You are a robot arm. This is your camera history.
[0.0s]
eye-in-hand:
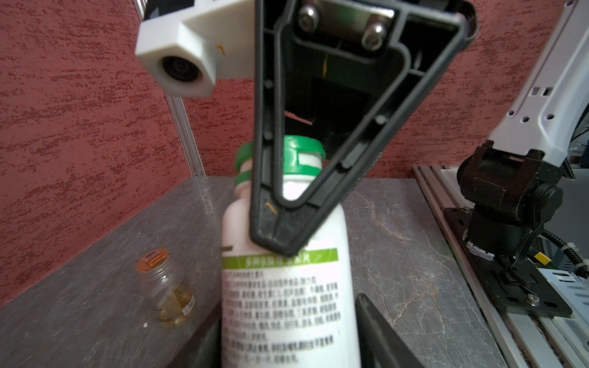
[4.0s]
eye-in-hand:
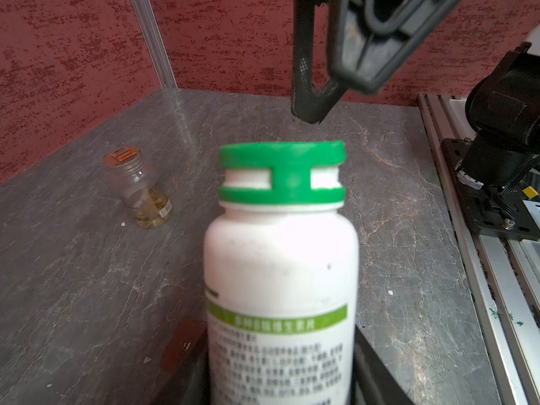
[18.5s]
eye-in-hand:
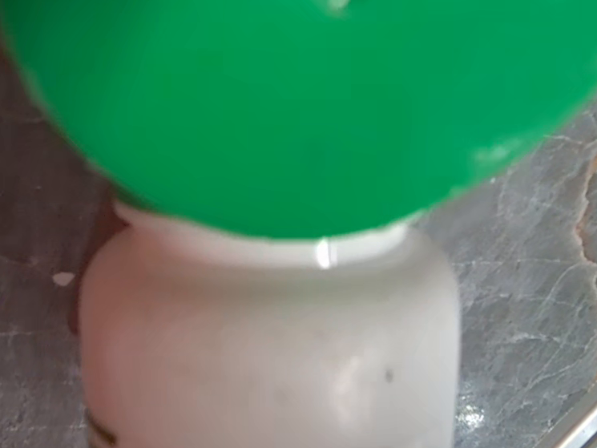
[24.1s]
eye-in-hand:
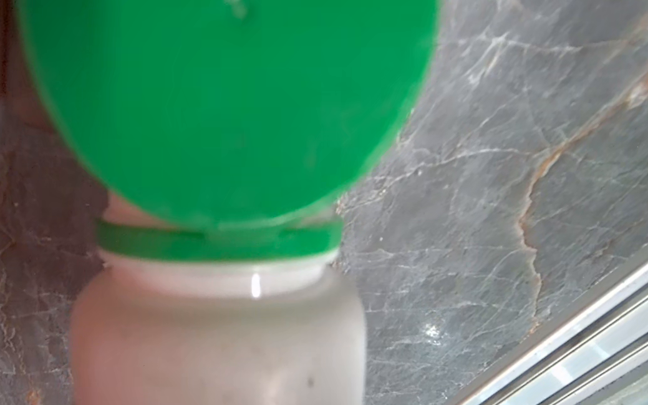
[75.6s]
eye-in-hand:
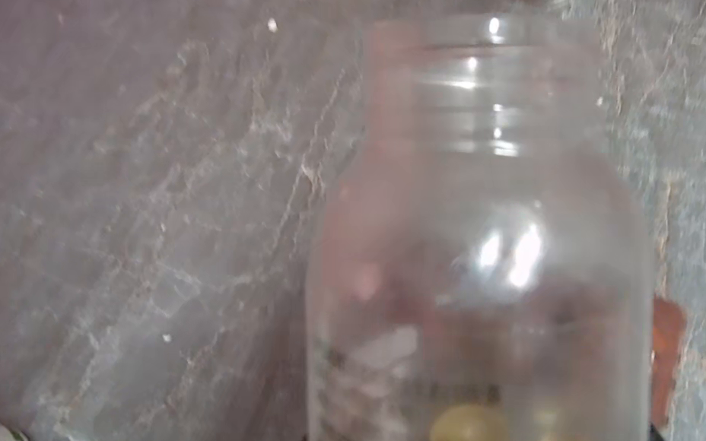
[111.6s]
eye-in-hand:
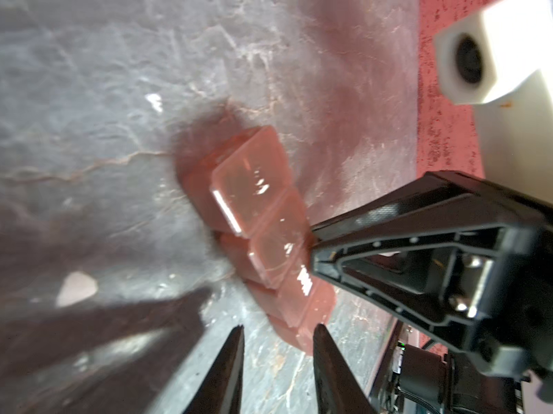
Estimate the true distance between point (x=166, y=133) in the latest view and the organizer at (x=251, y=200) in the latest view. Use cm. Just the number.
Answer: 3.8
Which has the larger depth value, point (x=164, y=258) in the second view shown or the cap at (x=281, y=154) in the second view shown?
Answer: point (x=164, y=258) in the second view shown
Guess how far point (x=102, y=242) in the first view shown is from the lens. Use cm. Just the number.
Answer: 47.3
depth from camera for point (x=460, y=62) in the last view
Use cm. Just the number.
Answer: 10.2
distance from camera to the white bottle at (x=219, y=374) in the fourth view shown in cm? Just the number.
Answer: 5.0
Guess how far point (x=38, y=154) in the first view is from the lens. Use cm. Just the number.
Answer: 40.7
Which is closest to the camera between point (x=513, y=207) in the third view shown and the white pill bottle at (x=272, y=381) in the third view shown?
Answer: white pill bottle at (x=272, y=381) in the third view shown
